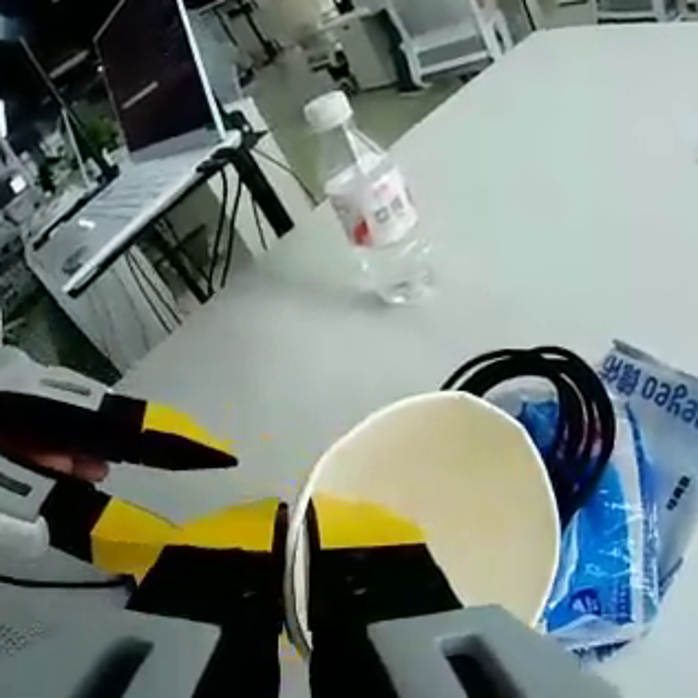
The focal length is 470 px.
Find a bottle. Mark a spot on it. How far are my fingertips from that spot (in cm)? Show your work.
Where the fingertips would meet: pixel (320, 477), depth ≈ 12.8 cm
Bottle: pixel (365, 191), depth ≈ 32.2 cm
Ahead = object depth − fingertip depth = 32.2 − 12.8 = 19.4 cm
Right of the fingertips ≈ 4.8 cm
Down from the fingertips ≈ -12.4 cm
Straight-line distance = √(ahead² + right² + down²) = √(19.4² + 4.8² + (-12.4)²) = 23.5 cm
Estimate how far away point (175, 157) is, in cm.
59.2
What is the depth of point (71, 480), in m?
0.15
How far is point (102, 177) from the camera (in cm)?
146.1
